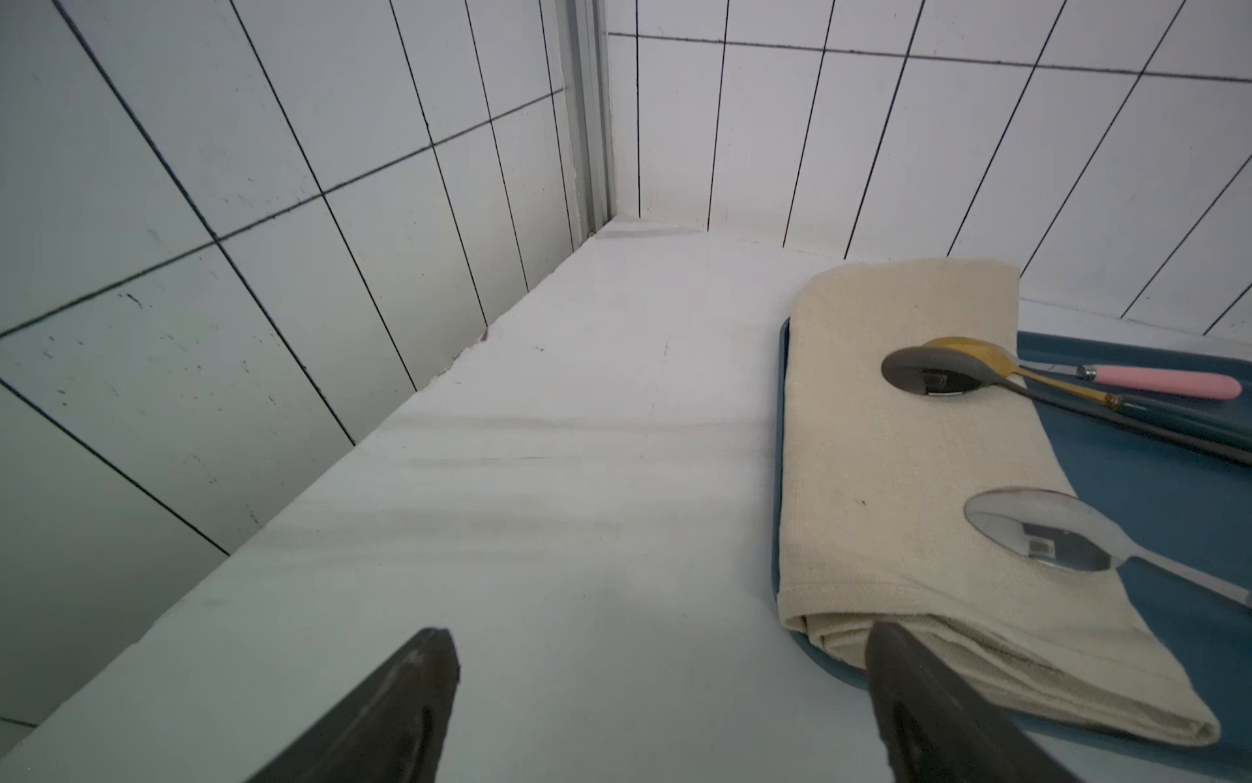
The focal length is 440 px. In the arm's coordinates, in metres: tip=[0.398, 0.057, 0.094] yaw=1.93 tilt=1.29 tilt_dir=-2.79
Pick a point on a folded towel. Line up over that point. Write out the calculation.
Folded towel: pixel (881, 441)
Where the gripper would land: (635, 734)
Offset right in the image ≈ 0.125 m
Offset up in the image ≈ 0.114 m
Image right, in the arm's axes = (cos(yaw), sin(yaw)) = (cos(1.93), sin(1.93)) = (-0.352, 0.936)
Image up, in the arm's axes = (-sin(yaw), cos(yaw)) = (-0.936, -0.352)
Move = offset right * image right + offset up * image up = 0.125 * (-0.352, 0.936) + 0.114 * (-0.936, -0.352) = (-0.151, 0.077) m
Goal = tip + move = (0.398, 0.057) + (-0.151, 0.077) = (0.247, 0.134) m
Distance to move = sqrt((-0.151)^2 + 0.077^2) = 0.169 m
Already lined up (within 0.02 m)? 0.169 >= 0.02, so no
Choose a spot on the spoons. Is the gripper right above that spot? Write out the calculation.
Spoons: pixel (1037, 539)
Where the gripper would land: (635, 734)
Offset right in the image ≈ 0.172 m
Offset up in the image ≈ 0.062 m
Image right, in the arm's axes = (cos(yaw), sin(yaw)) = (cos(1.93), sin(1.93)) = (-0.352, 0.936)
Image up, in the arm's axes = (-sin(yaw), cos(yaw)) = (-0.936, -0.352)
Move = offset right * image right + offset up * image up = 0.172 * (-0.352, 0.936) + 0.062 * (-0.936, -0.352) = (-0.119, 0.139) m
Goal = tip + move = (0.398, 0.057) + (-0.119, 0.139) = (0.279, 0.196) m
Distance to move = sqrt((-0.119)^2 + 0.139^2) = 0.183 m
Lined up (within 0.02 m)? 0.183 >= 0.02, so no
